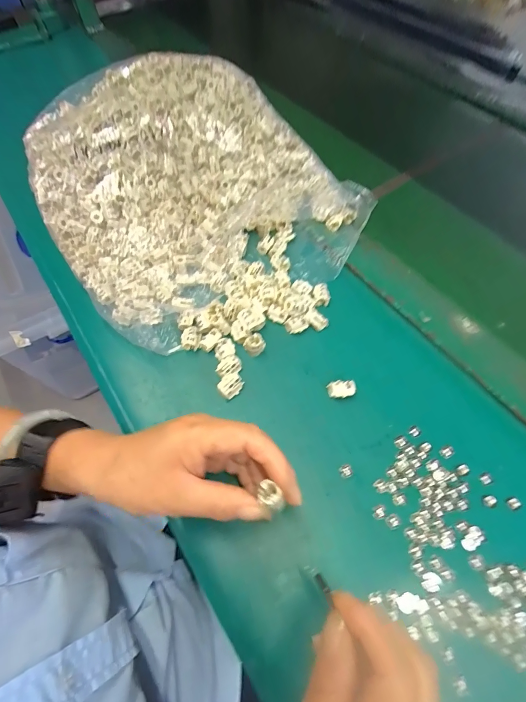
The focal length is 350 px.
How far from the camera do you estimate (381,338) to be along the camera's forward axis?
0.366 metres

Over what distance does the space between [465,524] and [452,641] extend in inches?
3.12

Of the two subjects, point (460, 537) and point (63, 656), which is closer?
point (63, 656)

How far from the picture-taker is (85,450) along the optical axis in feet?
0.798

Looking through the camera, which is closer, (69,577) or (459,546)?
(69,577)

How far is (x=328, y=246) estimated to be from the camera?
43.2 centimetres

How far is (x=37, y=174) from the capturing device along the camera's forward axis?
1.410 feet

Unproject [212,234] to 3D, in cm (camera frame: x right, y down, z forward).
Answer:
(-6.1, -14.0, 42.2)

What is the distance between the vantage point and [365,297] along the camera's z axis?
39.5 cm

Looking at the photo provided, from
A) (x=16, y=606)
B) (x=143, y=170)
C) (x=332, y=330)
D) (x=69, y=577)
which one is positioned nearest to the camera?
(x=16, y=606)

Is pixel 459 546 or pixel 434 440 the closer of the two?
pixel 459 546

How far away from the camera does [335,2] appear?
901 millimetres

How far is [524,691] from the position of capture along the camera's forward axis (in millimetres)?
228

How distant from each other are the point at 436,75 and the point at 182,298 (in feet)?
2.552

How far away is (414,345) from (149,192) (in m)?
0.360

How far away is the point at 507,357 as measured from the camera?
35.2 cm

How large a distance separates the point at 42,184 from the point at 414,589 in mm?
560

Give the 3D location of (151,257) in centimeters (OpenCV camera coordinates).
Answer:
(-12.7, -10.6, 39.9)

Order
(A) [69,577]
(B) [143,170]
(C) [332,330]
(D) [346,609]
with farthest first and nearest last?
(B) [143,170]
(C) [332,330]
(A) [69,577]
(D) [346,609]

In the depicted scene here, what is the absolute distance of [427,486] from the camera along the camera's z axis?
0.296 meters

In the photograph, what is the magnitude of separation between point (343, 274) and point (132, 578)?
0.387 m

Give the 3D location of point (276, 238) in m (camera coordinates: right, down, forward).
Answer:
(0.017, -0.140, 0.439)

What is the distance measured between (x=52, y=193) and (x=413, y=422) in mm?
481
